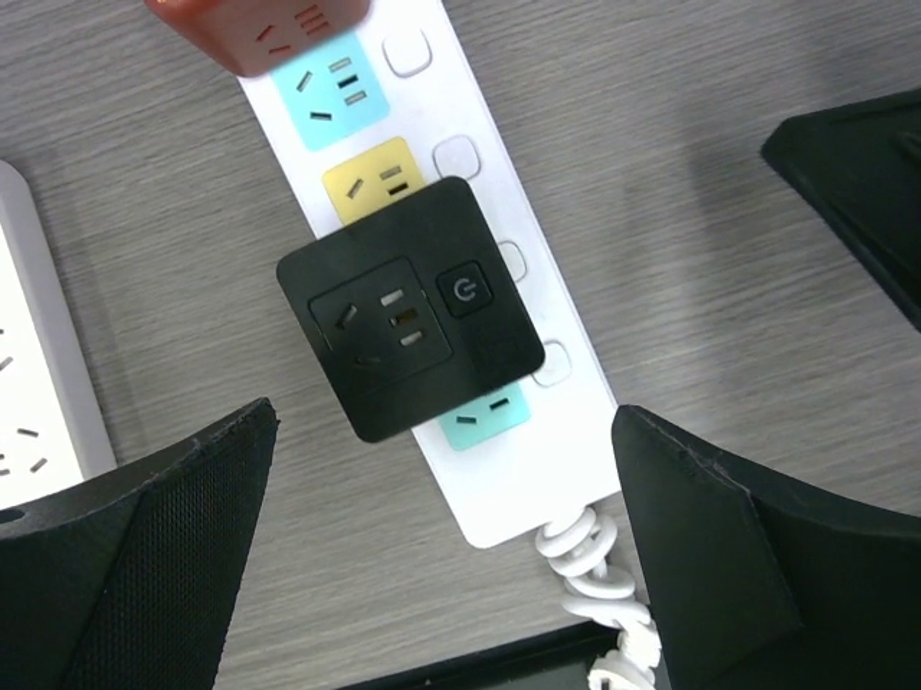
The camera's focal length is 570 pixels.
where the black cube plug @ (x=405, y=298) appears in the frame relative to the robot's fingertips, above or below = above
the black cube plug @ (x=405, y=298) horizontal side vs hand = left
